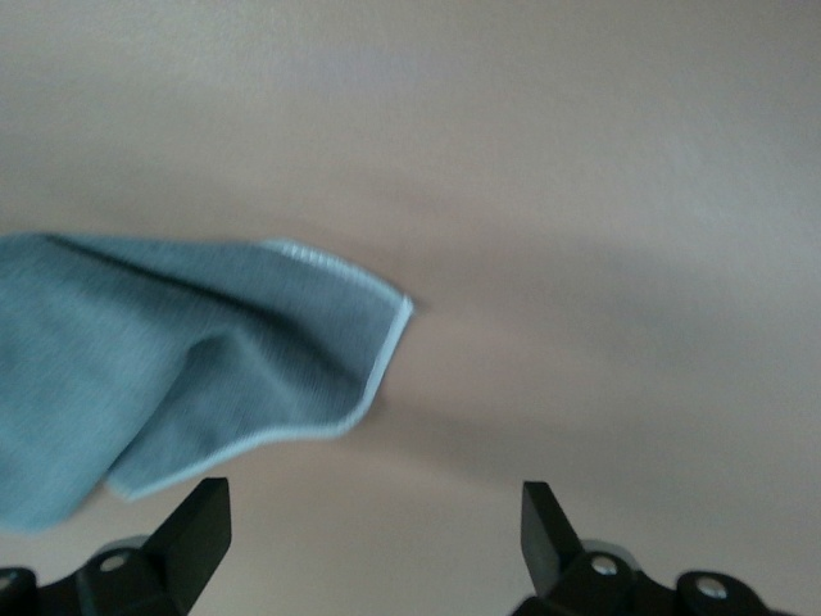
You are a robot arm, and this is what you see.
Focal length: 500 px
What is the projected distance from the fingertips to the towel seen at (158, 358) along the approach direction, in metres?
0.059 m
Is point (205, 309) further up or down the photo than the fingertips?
Up
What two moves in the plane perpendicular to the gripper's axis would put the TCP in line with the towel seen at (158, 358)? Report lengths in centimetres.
Left by 10.1 cm, up by 3.2 cm
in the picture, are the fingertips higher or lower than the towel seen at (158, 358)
Lower
